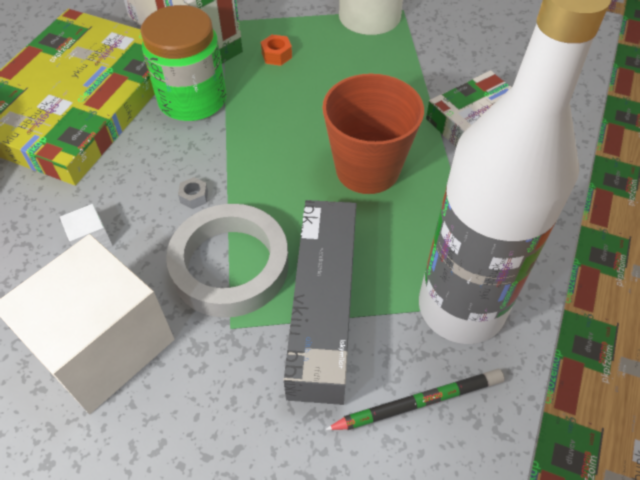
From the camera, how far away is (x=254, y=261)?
0.570 meters

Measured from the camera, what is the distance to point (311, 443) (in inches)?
18.76

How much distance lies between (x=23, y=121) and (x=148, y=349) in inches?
11.67

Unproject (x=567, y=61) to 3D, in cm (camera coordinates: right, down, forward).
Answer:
(12.4, -8.9, 31.3)

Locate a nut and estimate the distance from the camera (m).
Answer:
(276,50), 0.716 m

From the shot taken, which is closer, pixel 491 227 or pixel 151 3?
pixel 491 227

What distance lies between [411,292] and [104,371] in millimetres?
261

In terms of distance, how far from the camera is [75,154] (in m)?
0.609

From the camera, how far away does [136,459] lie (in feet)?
1.542

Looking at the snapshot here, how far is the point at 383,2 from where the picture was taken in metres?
0.725

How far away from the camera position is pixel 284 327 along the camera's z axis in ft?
1.750

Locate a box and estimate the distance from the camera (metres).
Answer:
(88, 321), 0.446 metres

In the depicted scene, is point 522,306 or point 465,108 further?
point 465,108

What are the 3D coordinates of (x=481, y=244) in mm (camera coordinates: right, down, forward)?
(106, 3, 410)

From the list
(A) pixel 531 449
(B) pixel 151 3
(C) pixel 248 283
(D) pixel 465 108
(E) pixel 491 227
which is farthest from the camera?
(B) pixel 151 3

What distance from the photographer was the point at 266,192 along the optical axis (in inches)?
24.30

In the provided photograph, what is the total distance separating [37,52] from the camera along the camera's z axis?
698 millimetres

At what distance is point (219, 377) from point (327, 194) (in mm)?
210

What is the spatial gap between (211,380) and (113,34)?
1.422ft
